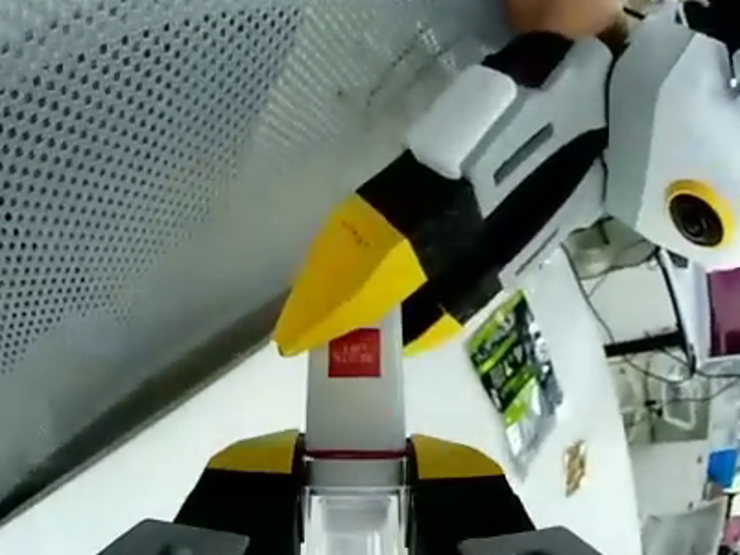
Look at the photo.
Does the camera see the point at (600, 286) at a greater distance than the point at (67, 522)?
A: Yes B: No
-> A
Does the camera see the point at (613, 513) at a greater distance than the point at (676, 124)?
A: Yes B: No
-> A
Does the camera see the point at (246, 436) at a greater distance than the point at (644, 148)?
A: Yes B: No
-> A
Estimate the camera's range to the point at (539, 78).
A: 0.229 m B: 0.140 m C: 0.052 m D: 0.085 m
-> D
